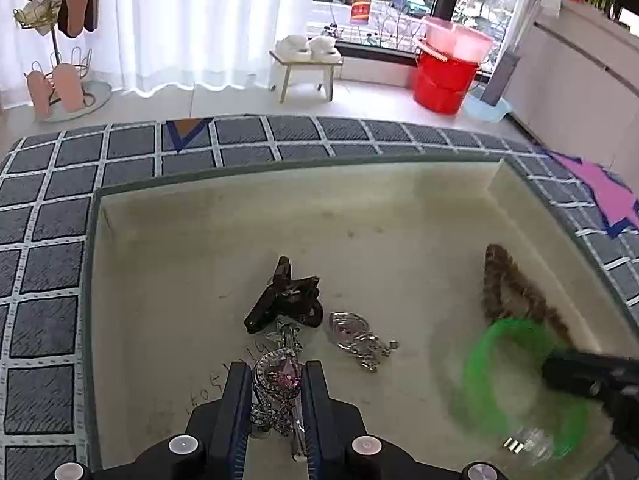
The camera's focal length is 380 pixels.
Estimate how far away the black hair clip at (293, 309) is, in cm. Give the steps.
Real size ~ 3.1 cm
Endpoints: (262, 292), (319, 324)
Size in the image = sqrt((319 - 262)**2 + (324 - 292)**2) = 65 px
Depth = focal length * real size / size in the image = 380 * 3.1 / 65 = 18.1 cm
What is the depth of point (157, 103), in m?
1.456
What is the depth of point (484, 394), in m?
0.153
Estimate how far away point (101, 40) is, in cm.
127.8
